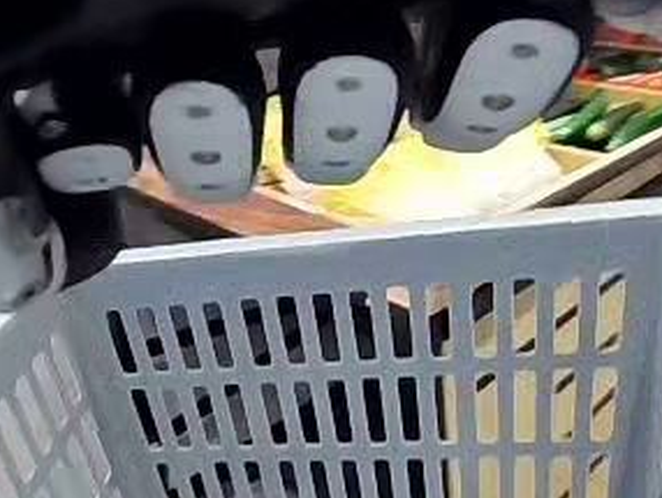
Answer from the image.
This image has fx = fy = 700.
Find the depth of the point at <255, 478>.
about 35.8 centimetres
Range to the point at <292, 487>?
about 36.9 centimetres
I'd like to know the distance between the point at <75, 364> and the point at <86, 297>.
about 3.3 centimetres
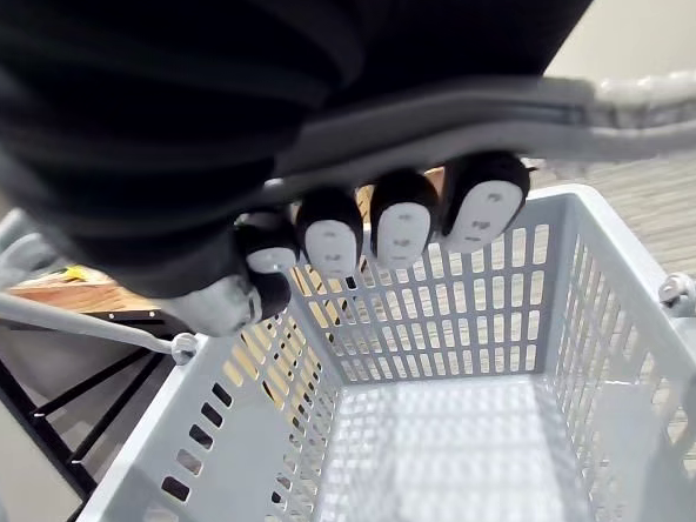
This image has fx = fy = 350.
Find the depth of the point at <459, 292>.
about 30.8 centimetres
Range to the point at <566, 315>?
about 28.0 centimetres
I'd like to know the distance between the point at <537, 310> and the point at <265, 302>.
about 27.3 centimetres
